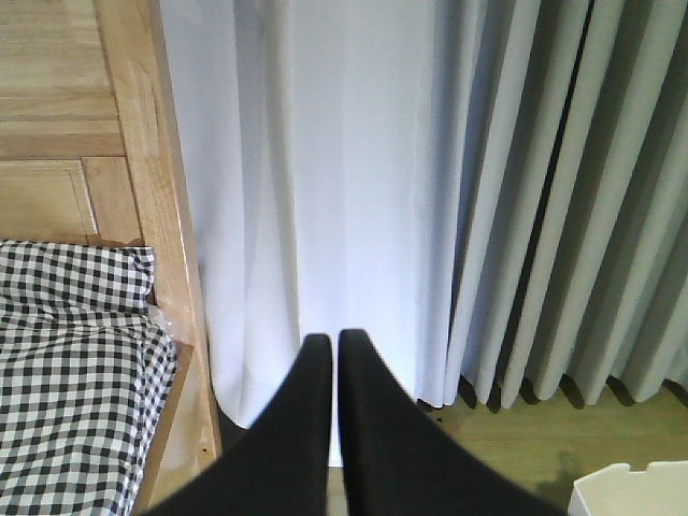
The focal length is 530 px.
<question>Camera-to-spot at pixel 618,132 range (cm)? Return JSON.</question>
<answer>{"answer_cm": 98.7}</answer>
<question>Work out how far the spot at pixel 94,496 is from the camera's viewpoint. Measure in cm. Return JSON.</question>
<answer>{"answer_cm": 55.7}</answer>
<question>Which is at less depth: the spot at pixel 357,242 or the spot at pixel 80,319? Return JSON.</question>
<answer>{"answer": "spot at pixel 80,319"}</answer>
<question>Tell me the distance from the camera to the spot at pixel 555,280. Measure in cm. Return JSON.</question>
<answer>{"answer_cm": 118.6}</answer>
